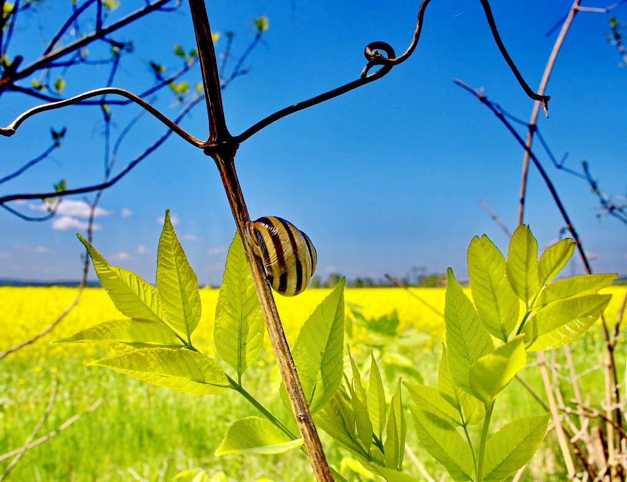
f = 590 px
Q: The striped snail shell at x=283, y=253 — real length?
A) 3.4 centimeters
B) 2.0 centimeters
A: B)
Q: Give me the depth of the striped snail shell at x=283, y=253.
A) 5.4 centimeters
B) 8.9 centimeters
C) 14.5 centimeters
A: C)
